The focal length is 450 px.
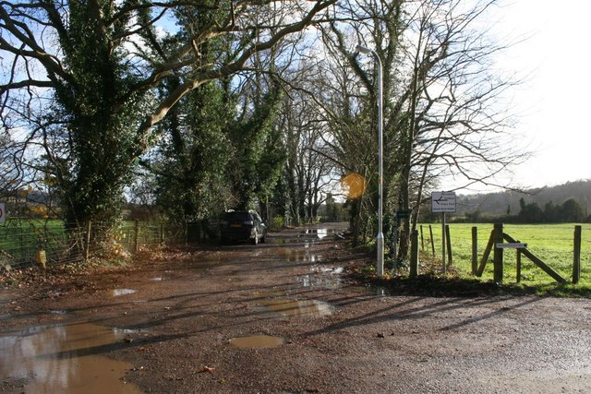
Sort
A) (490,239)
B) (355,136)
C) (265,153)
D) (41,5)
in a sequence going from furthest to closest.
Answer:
(265,153) → (355,136) → (41,5) → (490,239)

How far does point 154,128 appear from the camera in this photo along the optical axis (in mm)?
19922

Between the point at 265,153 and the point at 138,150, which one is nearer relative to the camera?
the point at 138,150

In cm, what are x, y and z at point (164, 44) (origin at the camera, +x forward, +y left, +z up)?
(2352, 677, 789)

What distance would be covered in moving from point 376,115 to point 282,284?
9345mm

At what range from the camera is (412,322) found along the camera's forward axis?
24.4 feet

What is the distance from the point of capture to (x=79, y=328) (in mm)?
7250

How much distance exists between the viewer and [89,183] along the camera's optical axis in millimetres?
14672

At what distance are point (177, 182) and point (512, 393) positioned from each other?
65.7 ft

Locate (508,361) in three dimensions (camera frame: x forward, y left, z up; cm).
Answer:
(556, -261, -201)

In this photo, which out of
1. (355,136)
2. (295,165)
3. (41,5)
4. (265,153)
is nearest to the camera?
(41,5)

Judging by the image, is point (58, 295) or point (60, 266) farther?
point (60, 266)

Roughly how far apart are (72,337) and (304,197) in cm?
5636

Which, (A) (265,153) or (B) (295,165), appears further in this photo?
(B) (295,165)

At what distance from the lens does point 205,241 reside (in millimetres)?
24891

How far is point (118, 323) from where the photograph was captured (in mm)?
7559

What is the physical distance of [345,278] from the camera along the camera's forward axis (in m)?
12.5

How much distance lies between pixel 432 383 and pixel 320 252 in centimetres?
1627

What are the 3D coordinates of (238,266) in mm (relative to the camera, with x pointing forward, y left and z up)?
(15508, 1940, -2366)

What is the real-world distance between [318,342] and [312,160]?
2000 inches

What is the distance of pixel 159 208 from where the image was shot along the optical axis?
74.4ft

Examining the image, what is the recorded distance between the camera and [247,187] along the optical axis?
32031 mm

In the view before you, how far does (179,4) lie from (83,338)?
11232mm
